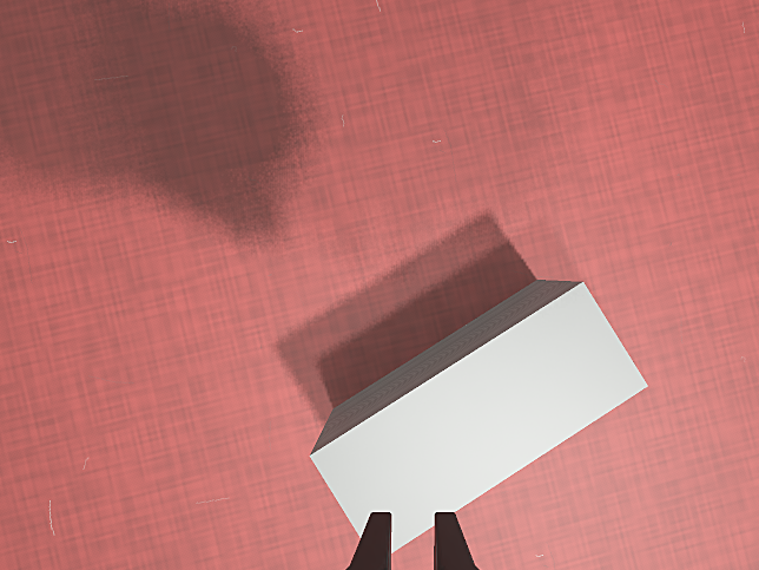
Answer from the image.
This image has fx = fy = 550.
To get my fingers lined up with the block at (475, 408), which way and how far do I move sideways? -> Right: 2.2 cm
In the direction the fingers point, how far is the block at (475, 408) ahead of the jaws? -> Approximately 8.9 cm
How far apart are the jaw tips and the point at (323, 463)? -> Approximately 9.4 cm
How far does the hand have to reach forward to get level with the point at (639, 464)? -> Approximately 15.7 cm
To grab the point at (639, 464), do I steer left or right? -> Right
